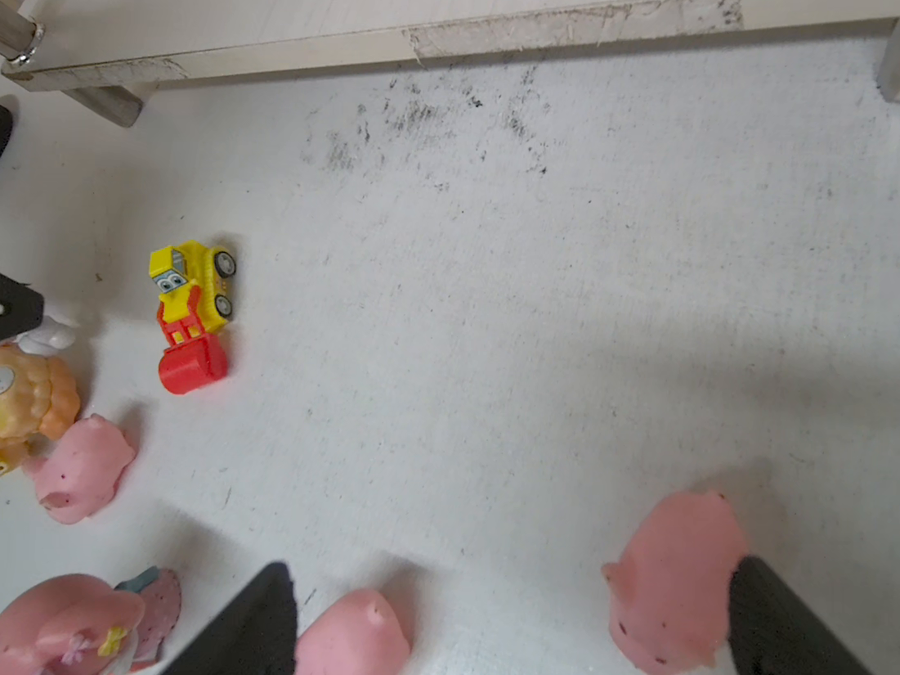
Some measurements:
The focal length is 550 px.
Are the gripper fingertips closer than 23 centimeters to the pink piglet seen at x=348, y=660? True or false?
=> true
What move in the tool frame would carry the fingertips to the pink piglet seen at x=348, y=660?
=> 5.0 centimeters left / 9.3 centimeters down / 4.5 centimeters forward
